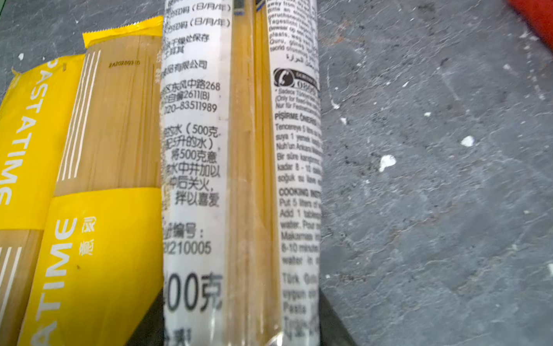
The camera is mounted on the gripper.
Is point column 167, row 256 nearer the camera than point column 74, row 148, or is it the reverse? -> point column 167, row 256
Is point column 279, row 189 nearer the camera than point column 76, row 16, or is it the reverse? -> point column 279, row 189
Is point column 428, row 112 nearer the camera than point column 190, row 313, or is it the reverse? -> point column 190, row 313
depth of point column 375, row 180
Give it in cm. Digits only. -> 18.3
Next, the distance between point column 167, row 256 and point column 74, row 148. Give it in cm. Digits only. -> 16.5
Between point column 375, row 180 and point column 190, row 313, what's the distance (cm)? Digits only. -> 14.9
If you measured straight from point column 279, row 189 to point column 76, row 16 with a ruler, what would you get (cm)? Digits only. -> 33.2
